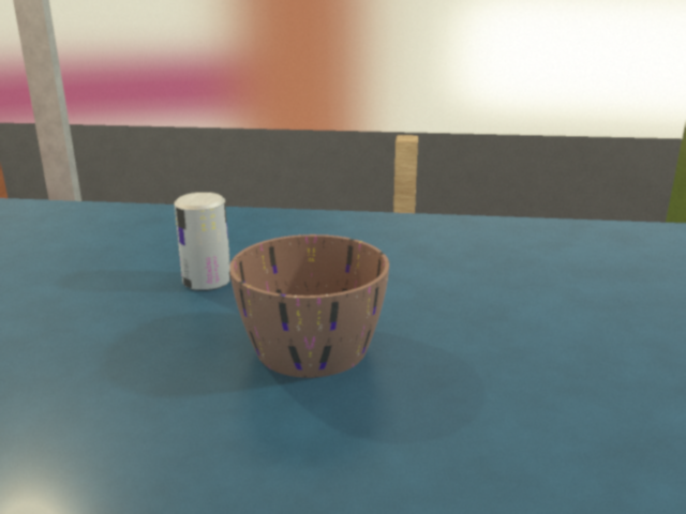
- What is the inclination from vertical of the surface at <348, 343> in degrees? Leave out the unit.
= 15
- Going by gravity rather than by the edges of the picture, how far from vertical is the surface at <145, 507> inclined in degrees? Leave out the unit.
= 90
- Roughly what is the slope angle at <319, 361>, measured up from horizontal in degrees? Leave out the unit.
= 73
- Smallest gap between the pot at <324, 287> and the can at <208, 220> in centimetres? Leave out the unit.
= 12
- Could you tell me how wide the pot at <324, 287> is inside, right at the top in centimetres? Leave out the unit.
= 16
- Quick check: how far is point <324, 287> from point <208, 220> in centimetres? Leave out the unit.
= 18
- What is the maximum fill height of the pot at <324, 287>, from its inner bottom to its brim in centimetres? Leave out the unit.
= 10
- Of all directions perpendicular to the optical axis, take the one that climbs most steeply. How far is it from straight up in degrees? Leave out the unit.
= 23
